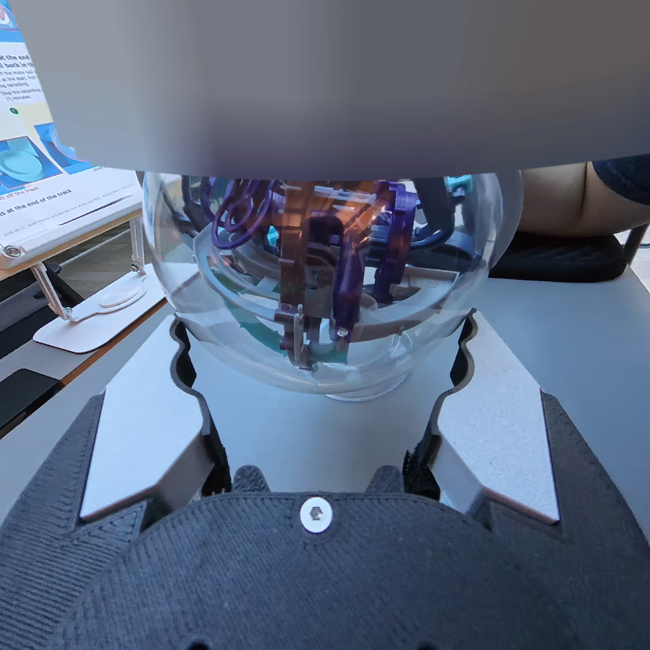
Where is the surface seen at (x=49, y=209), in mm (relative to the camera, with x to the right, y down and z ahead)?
(-311, -131, 307)

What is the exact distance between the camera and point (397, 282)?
8.9 centimetres

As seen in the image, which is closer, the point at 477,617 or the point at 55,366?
the point at 477,617

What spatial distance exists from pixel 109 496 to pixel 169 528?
0.019 meters

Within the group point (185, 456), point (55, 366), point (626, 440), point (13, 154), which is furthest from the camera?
point (55, 366)

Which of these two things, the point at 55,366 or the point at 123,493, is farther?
the point at 55,366

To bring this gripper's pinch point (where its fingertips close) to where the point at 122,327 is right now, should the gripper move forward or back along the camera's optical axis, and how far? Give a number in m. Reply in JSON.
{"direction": "forward", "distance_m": 0.238}

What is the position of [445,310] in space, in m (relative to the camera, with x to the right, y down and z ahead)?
(0.043, -0.005, 0.097)

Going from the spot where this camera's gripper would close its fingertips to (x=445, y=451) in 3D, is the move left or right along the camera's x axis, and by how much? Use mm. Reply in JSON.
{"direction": "right", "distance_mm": 30}

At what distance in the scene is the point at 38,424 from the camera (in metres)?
0.283

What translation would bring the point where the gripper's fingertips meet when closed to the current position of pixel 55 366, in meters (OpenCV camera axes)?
(-0.350, 0.068, 0.202)

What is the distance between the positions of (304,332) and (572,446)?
0.077 meters

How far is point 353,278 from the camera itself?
83mm

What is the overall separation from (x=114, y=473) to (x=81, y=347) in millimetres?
419

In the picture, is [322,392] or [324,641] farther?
[322,392]

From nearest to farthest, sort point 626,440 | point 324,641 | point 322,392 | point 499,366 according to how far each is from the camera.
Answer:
point 324,641 < point 499,366 < point 322,392 < point 626,440

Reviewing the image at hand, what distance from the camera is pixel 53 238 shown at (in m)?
0.296

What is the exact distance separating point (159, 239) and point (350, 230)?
0.065 meters

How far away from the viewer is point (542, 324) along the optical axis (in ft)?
0.854

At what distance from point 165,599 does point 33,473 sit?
317mm

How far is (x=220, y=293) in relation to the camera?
0.305ft

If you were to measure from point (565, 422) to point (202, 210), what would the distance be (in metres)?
0.120

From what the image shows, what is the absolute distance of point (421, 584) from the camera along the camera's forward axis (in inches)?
1.66

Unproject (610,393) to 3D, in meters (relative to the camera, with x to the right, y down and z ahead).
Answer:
(0.209, 0.050, 0.200)

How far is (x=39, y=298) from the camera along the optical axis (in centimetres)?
98.9

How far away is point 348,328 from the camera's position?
0.299ft

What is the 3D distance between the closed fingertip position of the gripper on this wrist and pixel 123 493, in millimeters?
115
